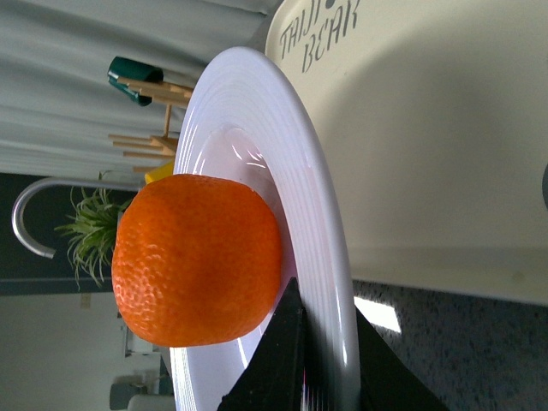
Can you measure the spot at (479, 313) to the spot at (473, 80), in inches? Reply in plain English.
In the real scene, the spot at (479, 313) and the spot at (473, 80) are separated by 4.2 in, point to point.

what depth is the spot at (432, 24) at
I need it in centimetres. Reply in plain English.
The camera sees the spot at (432, 24) at a depth of 17.9 cm.

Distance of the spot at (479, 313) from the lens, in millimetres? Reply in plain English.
The spot at (479, 313) sits 151 mm from the camera.

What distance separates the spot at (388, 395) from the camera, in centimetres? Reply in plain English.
The spot at (388, 395) appears at a camera distance of 6.0 cm.

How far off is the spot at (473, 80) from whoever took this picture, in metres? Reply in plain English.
From where the picture was taken, the spot at (473, 80) is about 0.156 m away.

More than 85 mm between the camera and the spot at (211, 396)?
yes

